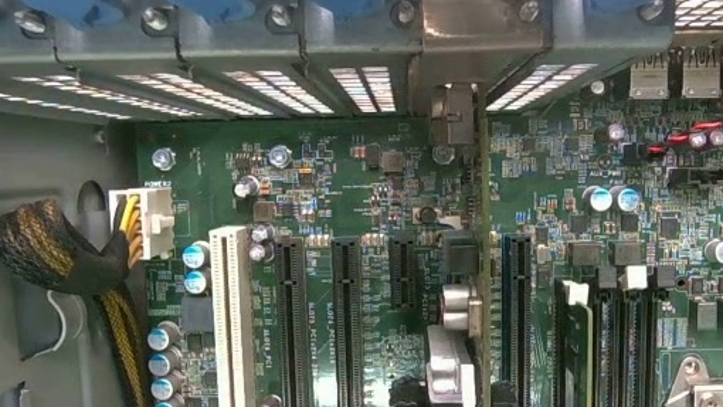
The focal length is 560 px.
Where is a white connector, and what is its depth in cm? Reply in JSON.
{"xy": [231, 297], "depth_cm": 19.3}
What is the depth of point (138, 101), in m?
0.143
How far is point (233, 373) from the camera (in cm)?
19.6
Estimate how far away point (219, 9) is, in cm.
8.5
